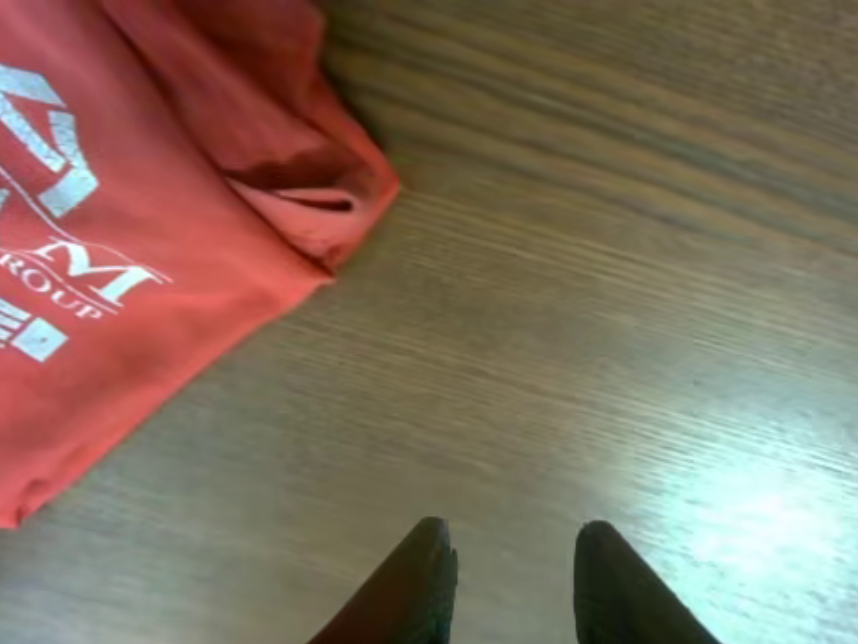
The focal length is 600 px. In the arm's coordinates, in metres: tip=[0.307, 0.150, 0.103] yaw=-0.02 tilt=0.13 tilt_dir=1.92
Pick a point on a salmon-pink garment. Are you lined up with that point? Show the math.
Salmon-pink garment: at (161, 183)
Going straight down, the gripper lands at: (528, 330)
Offset right in the picture ≈ -0.100 m
Offset up in the picture ≈ 0.050 m
Picture right, in the arm's axes = (cos(yaw), sin(yaw)) = (cos(-0.02), sin(-0.02)) = (1.000, -0.020)
Picture up, in the arm's axes = (-sin(yaw), cos(yaw)) = (0.020, 1.000)
Move = offset right × picture right + offset up × picture up = -0.100 × (1.000, -0.020) + 0.050 × (0.020, 1.000) = (-0.099, 0.052) m
New position = tip + move = (0.307, 0.150) + (-0.099, 0.052) = (0.208, 0.202) m
Length of the move = √((-0.099)² + 0.052²) = 0.112 m
Lined up (within 0.02 m)? 0.112 ≥ 0.02, so no
